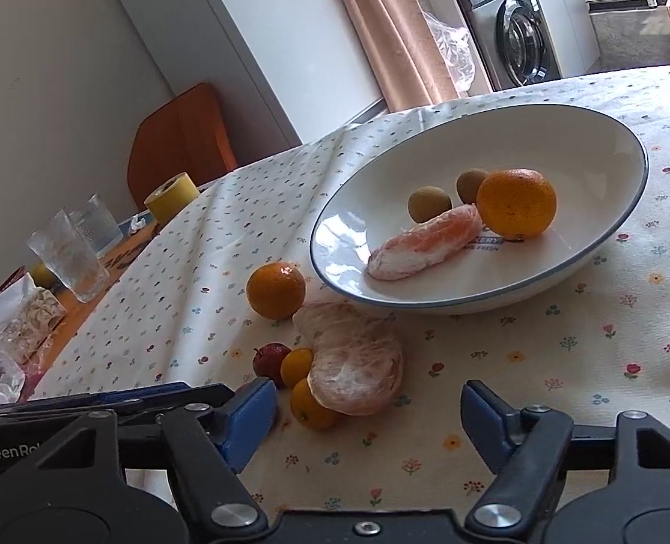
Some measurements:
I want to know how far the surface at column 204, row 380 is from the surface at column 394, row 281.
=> About 0.140 meters.
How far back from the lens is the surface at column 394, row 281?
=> About 0.253 meters.
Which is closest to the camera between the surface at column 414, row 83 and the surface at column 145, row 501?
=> The surface at column 145, row 501.
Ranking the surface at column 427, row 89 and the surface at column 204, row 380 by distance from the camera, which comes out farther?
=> The surface at column 427, row 89.
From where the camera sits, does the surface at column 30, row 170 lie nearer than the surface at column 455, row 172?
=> Nope.
